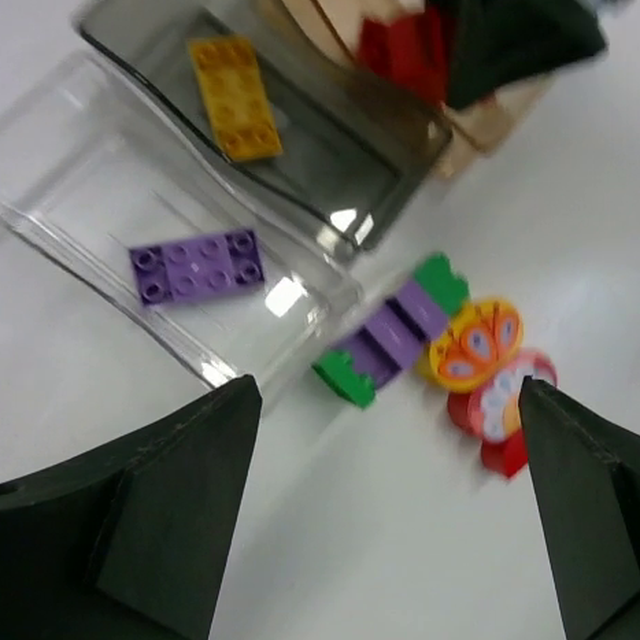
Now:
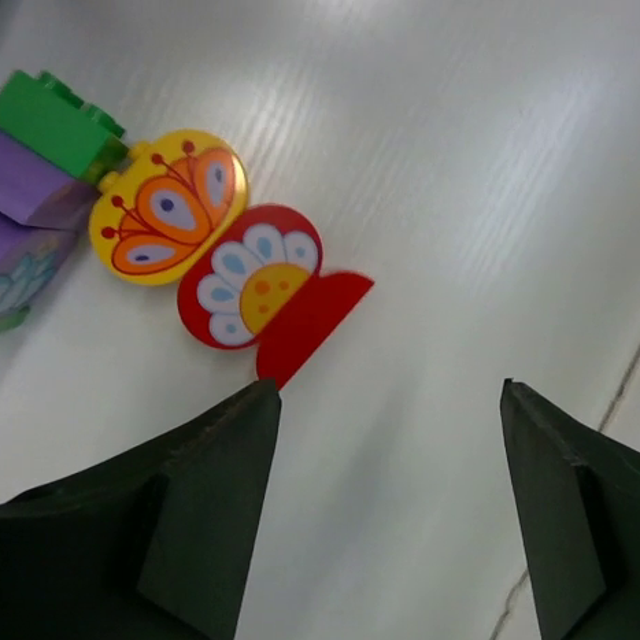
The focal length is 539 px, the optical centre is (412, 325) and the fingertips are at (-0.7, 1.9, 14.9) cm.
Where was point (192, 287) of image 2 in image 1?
[479, 395]
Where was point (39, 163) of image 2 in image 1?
[434, 306]
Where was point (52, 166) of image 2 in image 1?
[440, 308]
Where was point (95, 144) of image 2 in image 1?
[462, 300]
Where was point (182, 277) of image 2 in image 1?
[475, 388]
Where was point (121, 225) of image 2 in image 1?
[448, 347]
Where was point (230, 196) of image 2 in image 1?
[512, 341]
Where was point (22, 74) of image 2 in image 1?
[436, 255]
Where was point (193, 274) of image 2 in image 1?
[482, 387]
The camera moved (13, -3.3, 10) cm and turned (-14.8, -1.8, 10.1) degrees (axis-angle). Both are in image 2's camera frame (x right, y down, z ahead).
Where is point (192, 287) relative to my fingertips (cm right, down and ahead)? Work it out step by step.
Match in image 1: (479, 395)
Lens distortion: small
Corrected for the turn = (479, 395) rotated by (14.8, 1.8, -10.1) degrees = (495, 241)
Disparity in x = 495 - 192 = 303 px
Pixels from centre = 495 - 412 = 83 px
Depth = (focal length * move right - pixels from centre * move ahead) / disparity = (539 * 13 - 83 * 10) / 303 = (7007 - 830) / 303 = 6177 / 303 = 20.4 cm
Right of the camera = (x - centre x) * depth / focal length = (192 - 412) * 20.4 / 539 = -8.3 cm
Down from the camera = (y - centre y) * depth / focal length = (287 - 325) * 20.4 / 539 = -1.4 cm
From the fingertips = (right, down, depth) - fingertips = (-8.3, -1.4, 20.4) - (-0.7, 1.9, 14.9) = (-7.6, -3.3, 5.5) cm
If I closed now, would that point be between the fingertips? no
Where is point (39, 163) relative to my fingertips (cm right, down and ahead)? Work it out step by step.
Match in image 1: (434, 306)
Lens distortion: small
Corrected for the turn = (434, 306) rotated by (14.8, 1.8, -10.1) degrees = (436, 157)
Disparity in x = 436 - 39 = 397 px
Pixels from centre = 436 - 412 = 24 px
Depth = (focal length * move right - pixels from centre * move ahead) / disparity = (539 * 13 - 24 * 10) / 397 = (7007 - 240) / 397 = 6767 / 397 = 17.0 cm
Right of the camera ~ -11.9 cm
Down from the camera ~ -5.2 cm
From the fingertips = (right, down, depth) - fingertips = (-11.9, -5.2, 17.0) - (-0.7, 1.9, 14.9) = (-11.2, -7.1, 2.1) cm
If I closed now, would that point be between the fingertips? no
